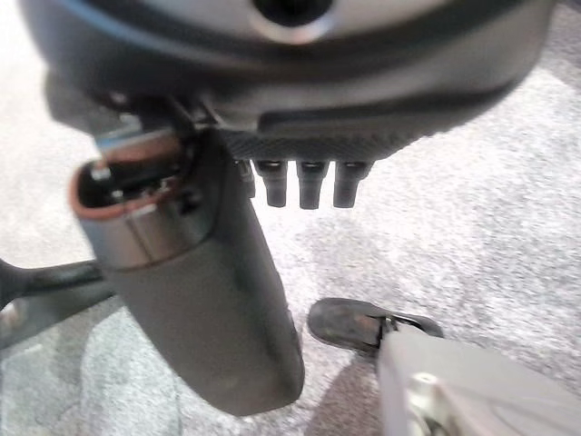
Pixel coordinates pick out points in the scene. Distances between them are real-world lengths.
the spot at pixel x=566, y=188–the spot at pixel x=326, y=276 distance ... 39.0 centimetres
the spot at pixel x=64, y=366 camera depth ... 53.7 centimetres
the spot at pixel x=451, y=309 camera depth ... 41.4 centimetres
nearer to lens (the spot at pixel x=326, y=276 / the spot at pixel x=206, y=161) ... the spot at pixel x=206, y=161
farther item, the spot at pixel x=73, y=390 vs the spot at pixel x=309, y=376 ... the spot at pixel x=73, y=390
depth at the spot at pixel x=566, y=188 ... 41.3 centimetres
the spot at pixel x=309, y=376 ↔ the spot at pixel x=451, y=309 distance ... 24.7 centimetres
